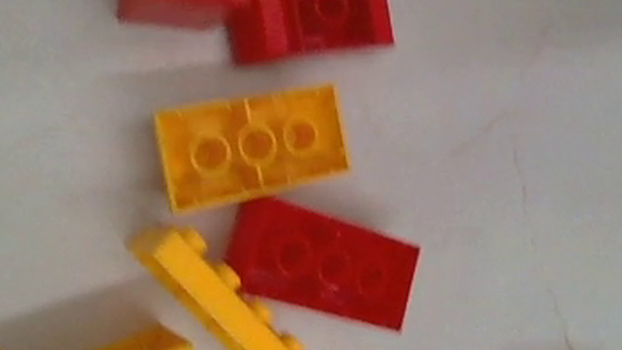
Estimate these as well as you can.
Considering the location of the yellow-orange brick near column 253, row 147, what displacement along the camera's left/right, up/down and forward/back would the thin yellow plate near column 218, row 311 need to reach it?
(A) 0.7 centimeters right, 4.7 centimeters up, 2.2 centimeters forward
(B) 0.7 centimeters right, 4.7 centimeters down, 2.2 centimeters forward
A
Is the width of the yellow-orange brick near column 253, row 147 over 2 centimeters?
(A) Yes
(B) No
A
